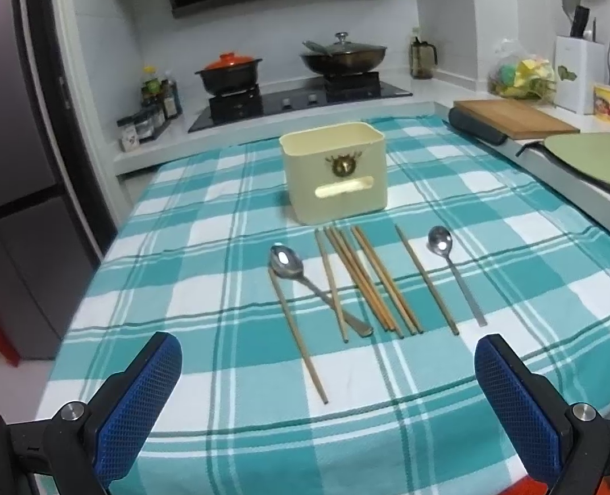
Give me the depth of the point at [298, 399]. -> Depth: 315 millimeters.
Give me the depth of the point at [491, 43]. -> Depth: 947 millimeters.
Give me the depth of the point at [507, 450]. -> Depth: 241 millimeters.
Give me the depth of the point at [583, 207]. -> Depth: 460 millimeters.
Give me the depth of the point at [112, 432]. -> Depth: 66 millimeters.
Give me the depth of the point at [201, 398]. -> Depth: 328 millimeters.
